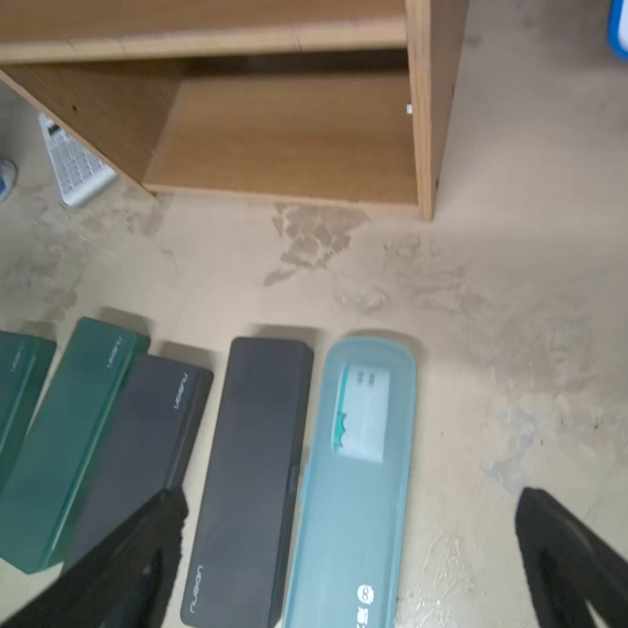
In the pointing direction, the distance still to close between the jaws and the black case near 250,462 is 134 mm.
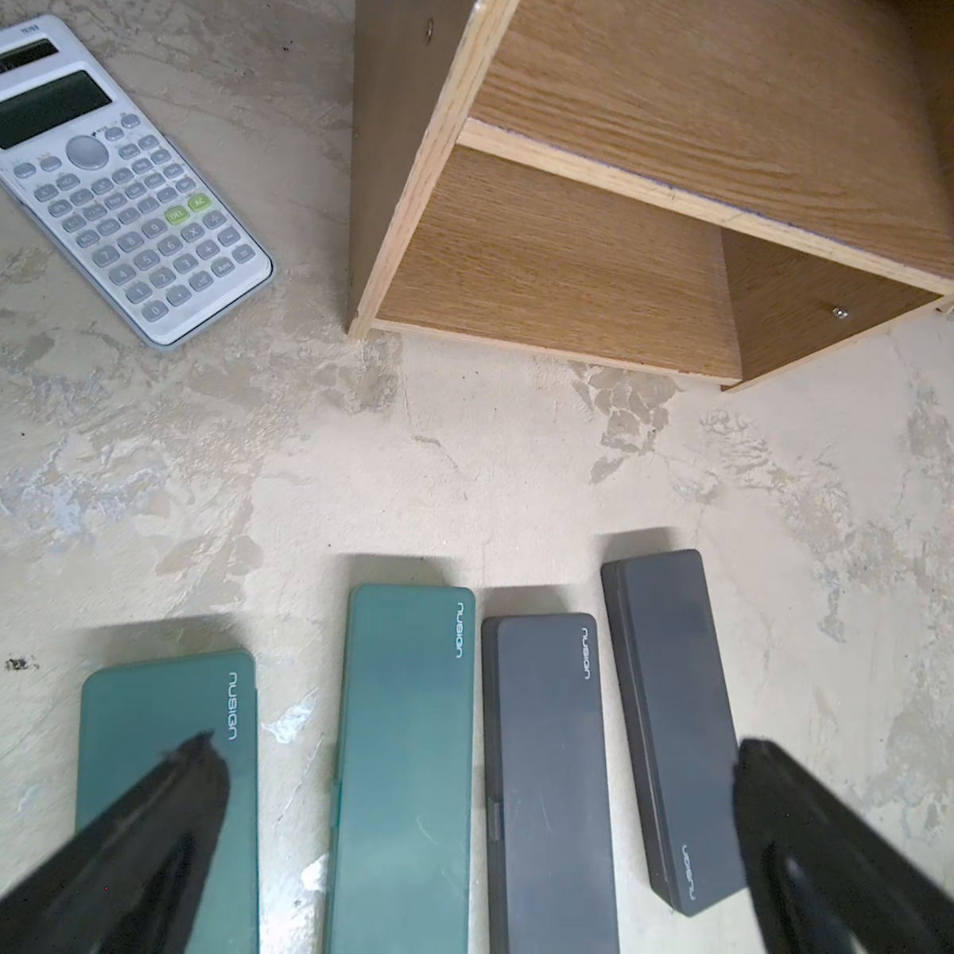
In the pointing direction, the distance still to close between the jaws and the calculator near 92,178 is 243 mm.
